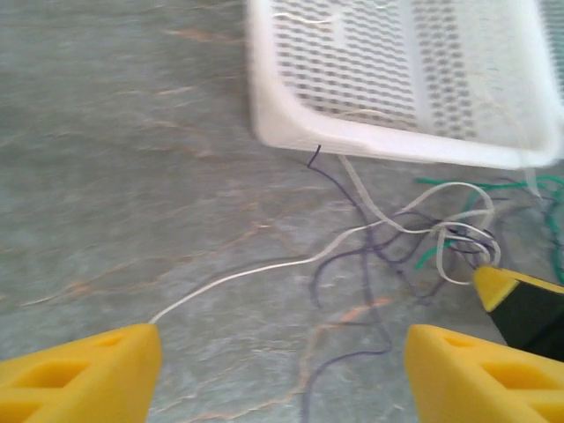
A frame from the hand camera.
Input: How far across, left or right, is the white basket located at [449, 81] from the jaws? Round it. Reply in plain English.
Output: 0.17 m right, approximately.
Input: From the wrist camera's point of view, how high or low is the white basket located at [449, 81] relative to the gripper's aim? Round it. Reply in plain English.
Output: You need 0.04 m up.
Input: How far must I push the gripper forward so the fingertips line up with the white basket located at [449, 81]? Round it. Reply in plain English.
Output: Approx. 0.30 m.
